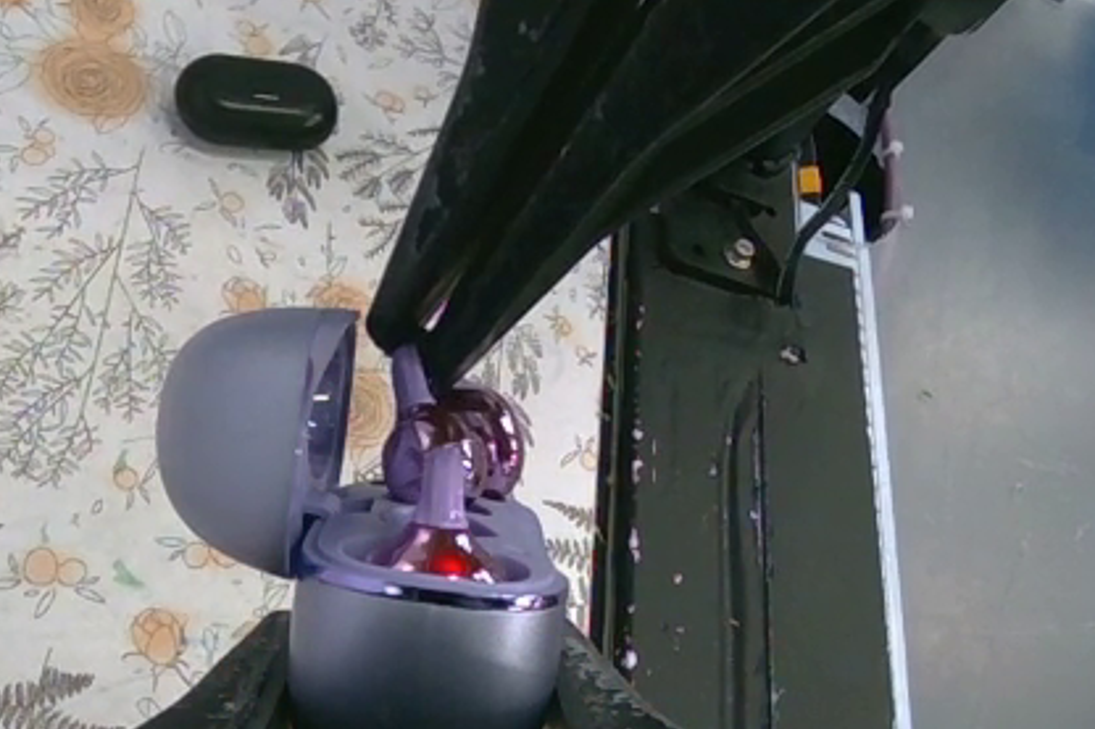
> What does the black oval pebble seen at <254, 103> measure across in centimeters? Answer in JSON.
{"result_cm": 3.7}
> Give the true size of the black oval pebble seen at <254, 103> along its longest axis. In centimeters, please. Answer in JSON.
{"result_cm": 6.5}
> How much distance lies between the lavender charging case seen at <425, 656> and the black oval pebble seen at <254, 103>, point to point in centimeters? Answer in JSON.
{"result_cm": 39.8}
